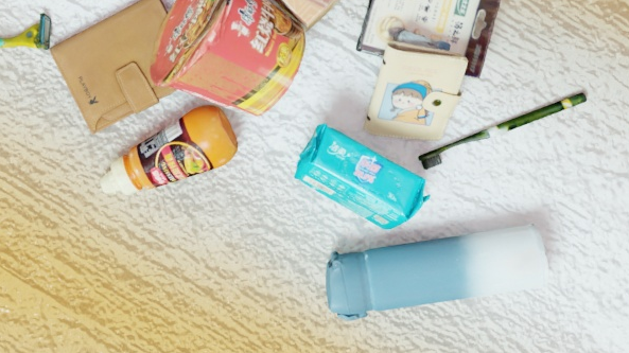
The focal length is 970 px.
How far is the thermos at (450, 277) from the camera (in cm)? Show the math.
Edge pixels: (327, 288), (546, 256)
Real size across the line of sight ≈ 22.5 cm
Apparent size = √((546 - 327)² + (288 - 256)²) = 221 px
Distance from the camera = focal length · real size / apparent size = 970 · 22.5 / 221 = 98.8 cm
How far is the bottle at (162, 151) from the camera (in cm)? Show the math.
Edge pixels: (102, 190), (231, 125)
Real size across the line of sight ≈ 15.0 cm
Apparent size = √((231 - 102)² + (190 - 125)²) = 144 px
Distance from the camera = focal length · real size / apparent size = 970 · 15.0 / 144 = 101.0 cm
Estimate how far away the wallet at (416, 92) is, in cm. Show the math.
Edge pixels: (420, 49), (406, 138)
Real size across the line of sight ≈ 9.2 cm
Apparent size = √((420 - 406)² + (138 - 49)²) = 90 px
Distance from the camera = focal length · real size / apparent size = 970 · 9.2 / 90 = 99.2 cm
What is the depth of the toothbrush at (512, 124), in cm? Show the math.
Edge pixels: (420, 163), (585, 93)
Real size across the line of sight ≈ 18.7 cm
Apparent size = √((585 - 420)² + (163 - 93)²) = 179 px
Distance from the camera = focal length · real size / apparent size = 970 · 18.7 / 179 = 101.3 cm
